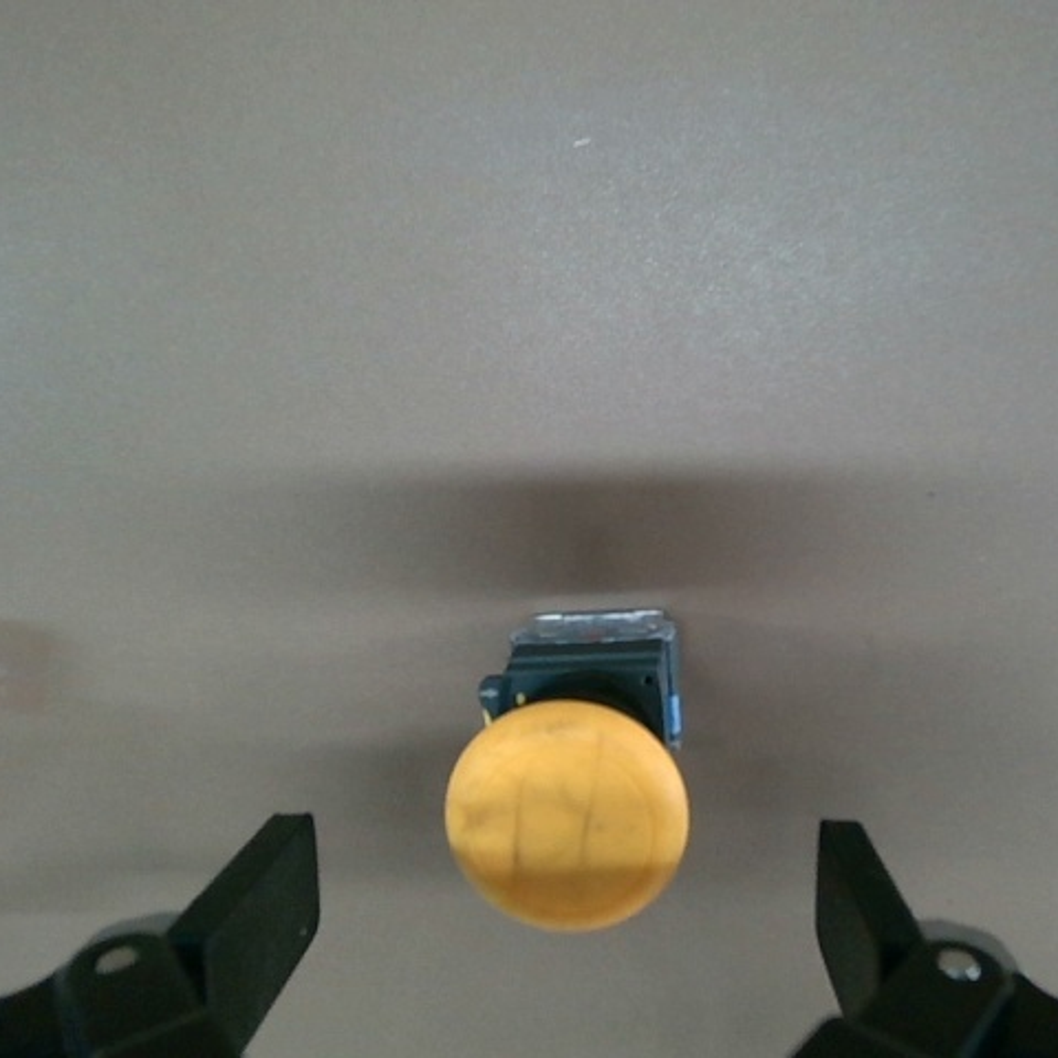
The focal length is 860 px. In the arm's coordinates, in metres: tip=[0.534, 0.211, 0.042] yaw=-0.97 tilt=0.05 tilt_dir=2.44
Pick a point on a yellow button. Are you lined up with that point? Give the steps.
Yellow button: pixel (565, 803)
Going straight down, the gripper lands at: (575, 842)
Offset right in the image ≈ 0.002 m
Offset up in the image ≈ 0.021 m
Image right, in the arm's axes = (cos(yaw), sin(yaw)) = (cos(-0.97), sin(-0.97)) = (0.565, -0.825)
Image up, in the arm's axes = (-sin(yaw), cos(yaw)) = (0.825, 0.565)
Move = offset right · image right + offset up · image up = 0.002 · (0.565, -0.825) + 0.021 · (0.825, 0.565) = (0.018, 0.010) m
Target = tip + move = (0.534, 0.211) + (0.018, 0.010) = (0.552, 0.221) m
Length of the move = √(0.018² + 0.010²) = 0.021 m
Lined up (within 0.02 m)? 0.021 ≥ 0.02, so no
